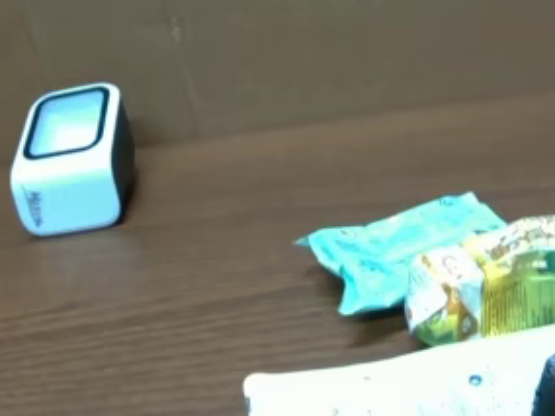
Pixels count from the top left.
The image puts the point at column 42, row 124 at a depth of 54.8 cm.
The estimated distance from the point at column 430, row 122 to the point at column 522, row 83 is 9.5 cm.
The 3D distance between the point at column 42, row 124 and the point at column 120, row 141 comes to 7.5 cm.
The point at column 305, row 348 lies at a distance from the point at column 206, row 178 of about 24.4 cm.
